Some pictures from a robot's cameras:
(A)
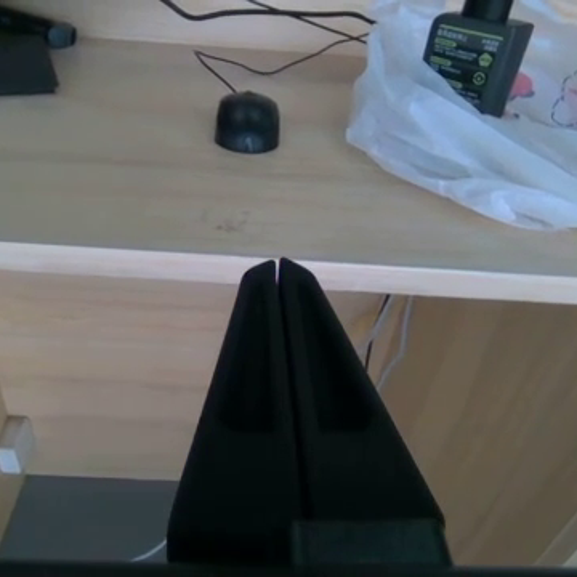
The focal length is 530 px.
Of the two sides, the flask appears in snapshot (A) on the right.
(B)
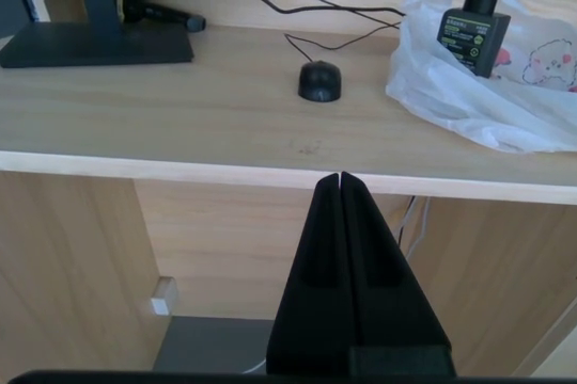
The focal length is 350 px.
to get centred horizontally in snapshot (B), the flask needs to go left.
